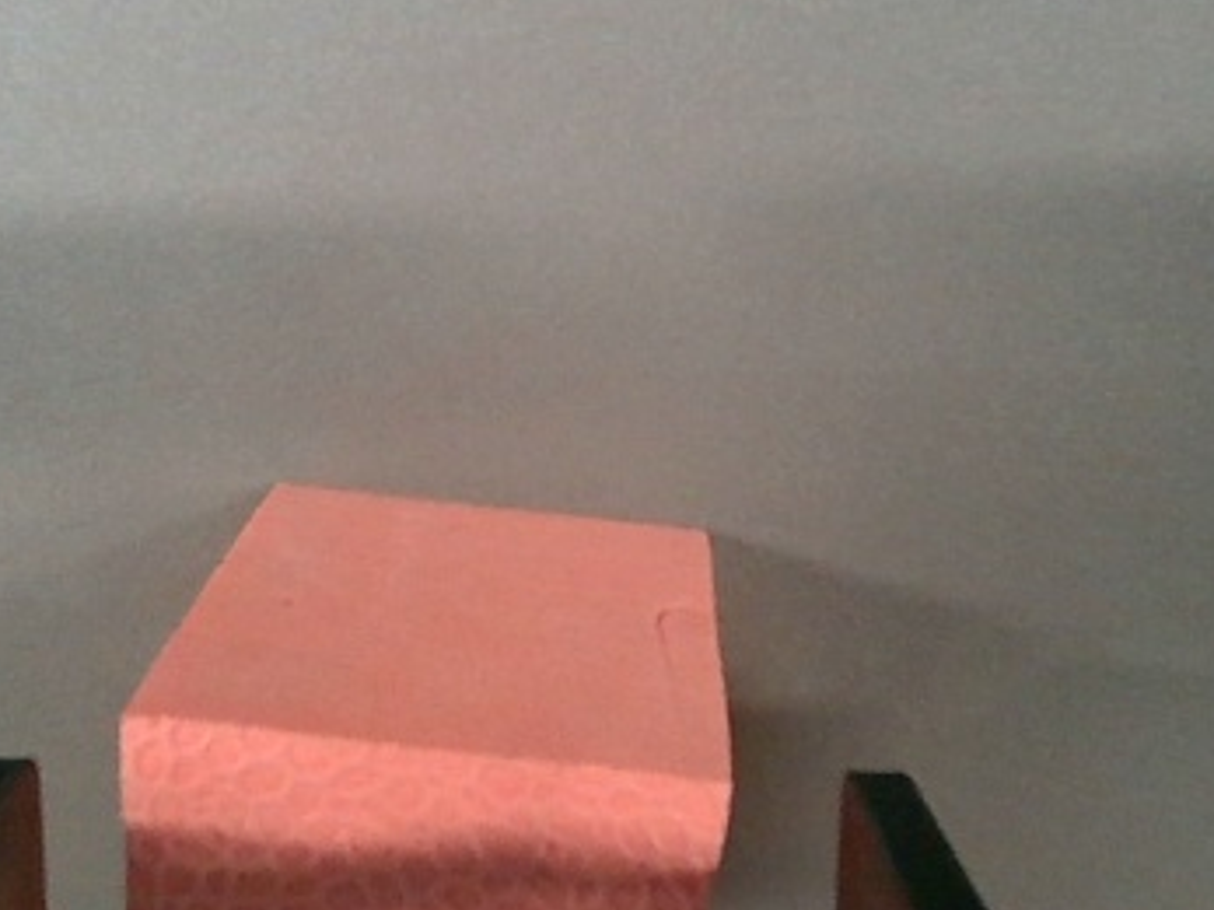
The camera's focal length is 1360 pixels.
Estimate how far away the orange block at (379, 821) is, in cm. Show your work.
Actual size ≈ 5.8 cm
Opposite edges: (122, 817), (727, 828)
Size in the image = √((727 − 122)² + (828 − 817)²) = 605 px
Distance = focal length × actual size ÷ size in the image = 1360 × 5.8 ÷ 605 = 13.0 cm
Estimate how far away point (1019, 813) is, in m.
0.188
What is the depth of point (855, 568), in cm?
18.1
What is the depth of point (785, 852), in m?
0.192
